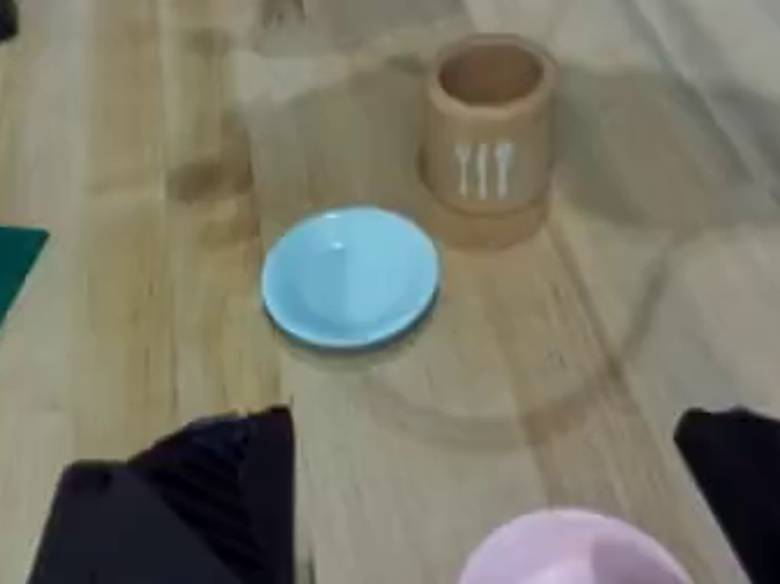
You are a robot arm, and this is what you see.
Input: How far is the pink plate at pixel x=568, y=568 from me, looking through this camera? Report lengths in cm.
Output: 29.0
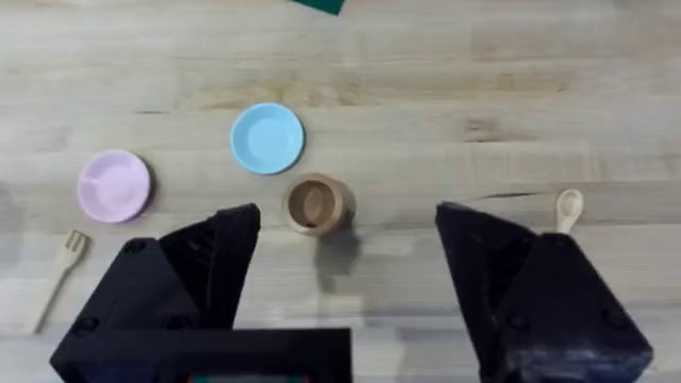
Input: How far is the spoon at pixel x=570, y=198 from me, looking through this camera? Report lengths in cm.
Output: 40.2
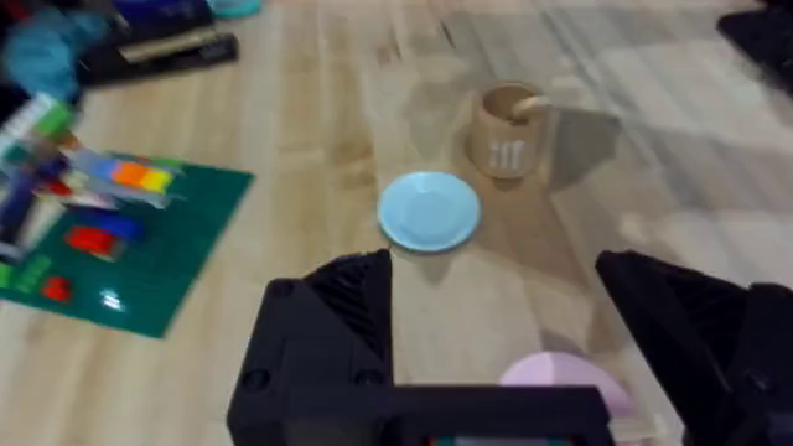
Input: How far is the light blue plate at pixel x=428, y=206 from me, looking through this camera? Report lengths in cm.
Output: 36.6
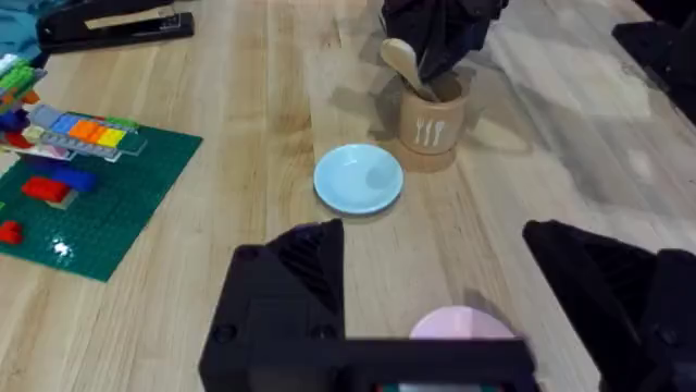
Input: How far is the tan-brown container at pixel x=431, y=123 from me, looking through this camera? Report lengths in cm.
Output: 34.9
